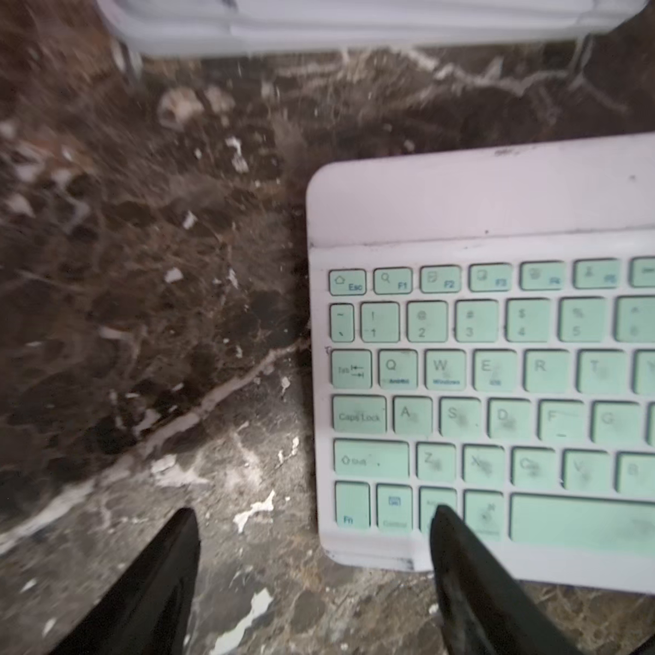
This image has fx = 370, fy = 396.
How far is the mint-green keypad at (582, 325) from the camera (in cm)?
12.0
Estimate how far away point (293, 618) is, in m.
0.162
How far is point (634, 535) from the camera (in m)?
0.127
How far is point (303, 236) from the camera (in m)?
0.158
